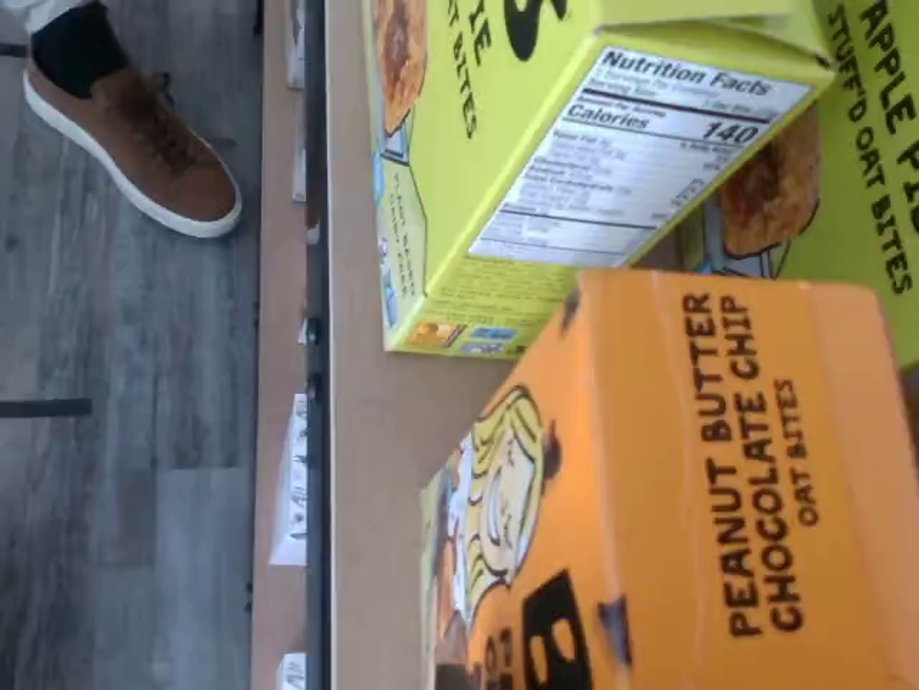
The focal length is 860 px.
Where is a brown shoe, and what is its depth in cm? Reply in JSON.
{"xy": [158, 161], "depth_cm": 99.7}
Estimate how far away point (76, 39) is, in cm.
95.3
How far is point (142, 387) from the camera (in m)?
0.972
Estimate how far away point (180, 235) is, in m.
1.048
